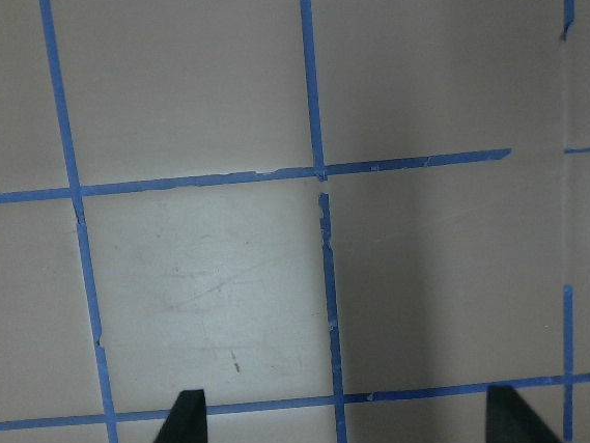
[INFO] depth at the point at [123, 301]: 49.9 cm
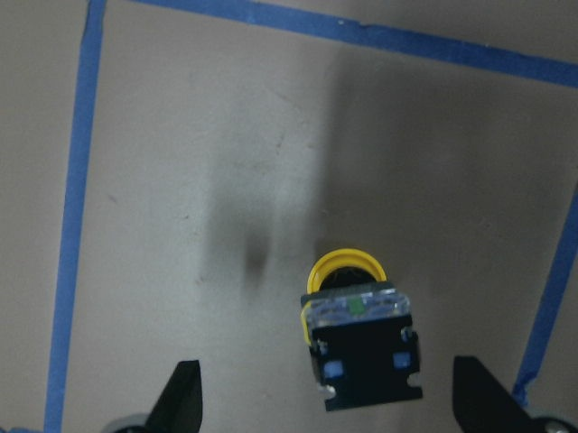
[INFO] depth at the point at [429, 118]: 19.8 cm
